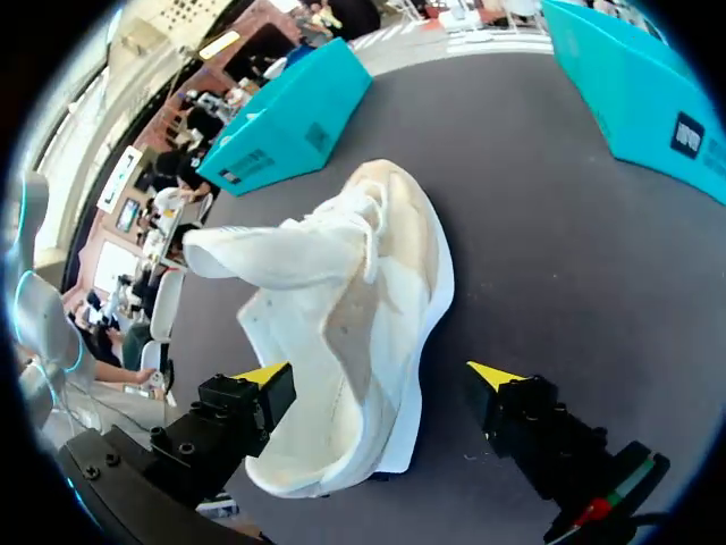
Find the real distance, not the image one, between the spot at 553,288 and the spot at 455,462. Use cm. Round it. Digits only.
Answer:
16
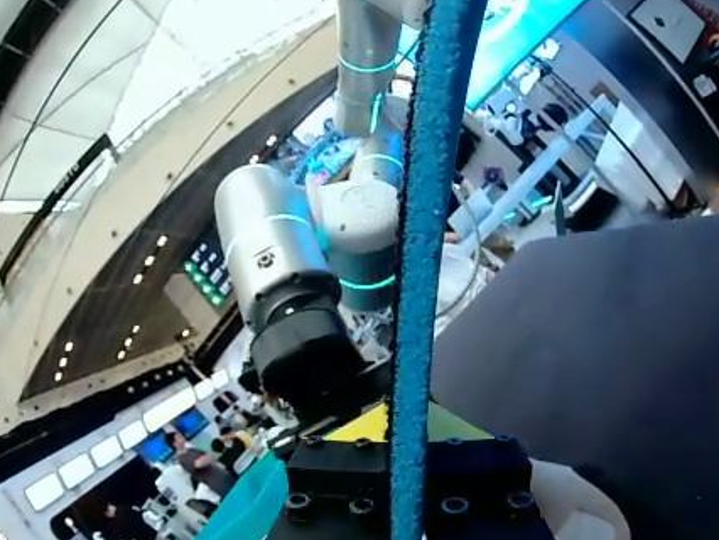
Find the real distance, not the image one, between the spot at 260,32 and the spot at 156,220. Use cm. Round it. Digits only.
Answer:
337
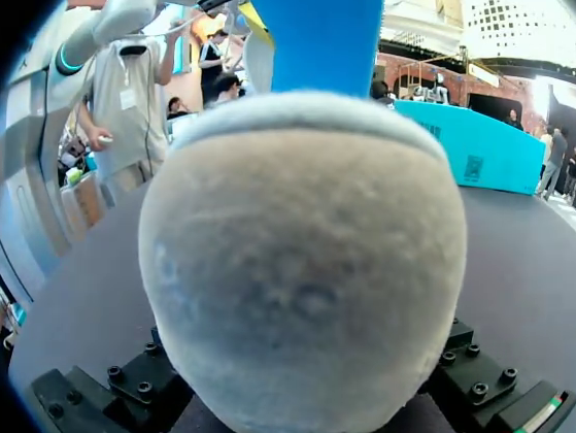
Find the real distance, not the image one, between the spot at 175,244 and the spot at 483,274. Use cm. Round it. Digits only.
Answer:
22
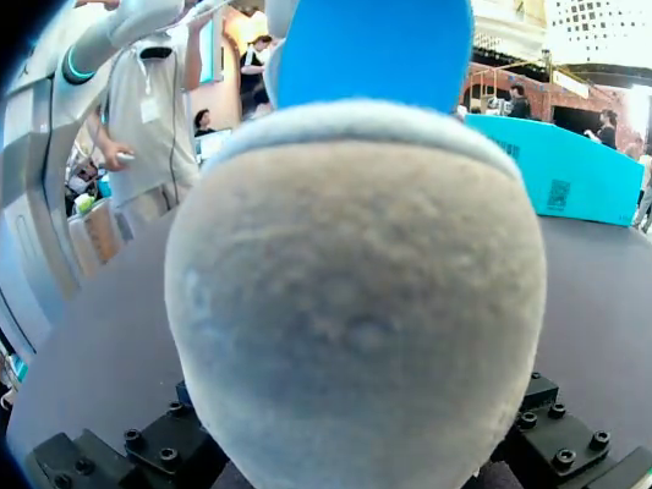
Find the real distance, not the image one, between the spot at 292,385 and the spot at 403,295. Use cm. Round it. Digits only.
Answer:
2
